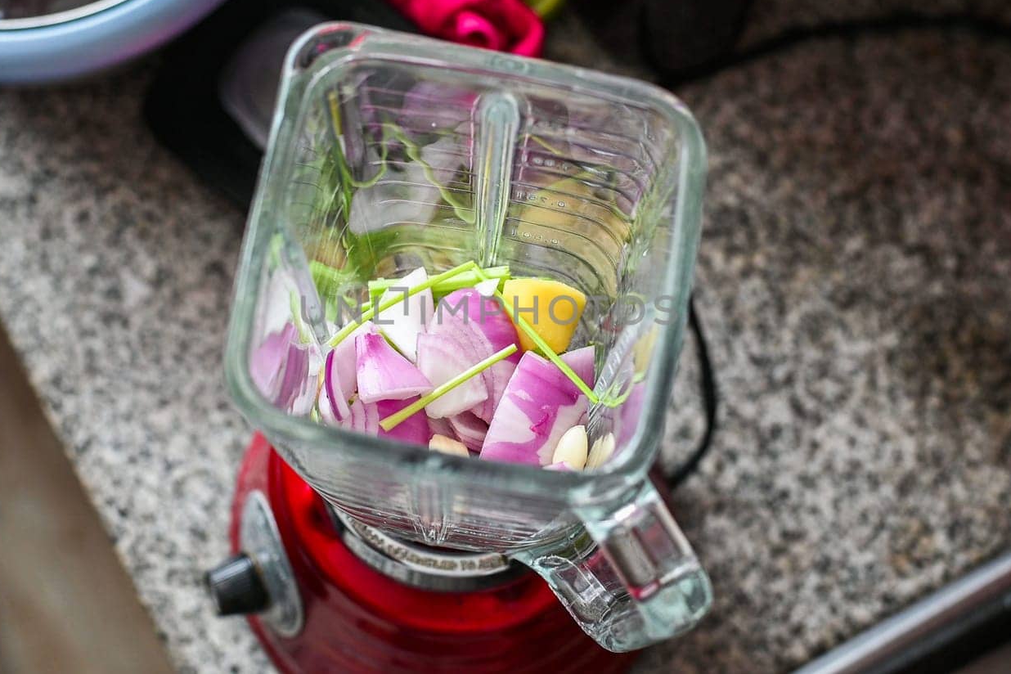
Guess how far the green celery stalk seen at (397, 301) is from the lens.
536mm
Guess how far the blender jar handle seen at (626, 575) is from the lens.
449mm
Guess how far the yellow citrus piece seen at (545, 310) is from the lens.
544mm
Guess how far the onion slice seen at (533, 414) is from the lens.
513mm
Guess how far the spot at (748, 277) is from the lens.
780mm
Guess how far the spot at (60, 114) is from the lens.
794mm
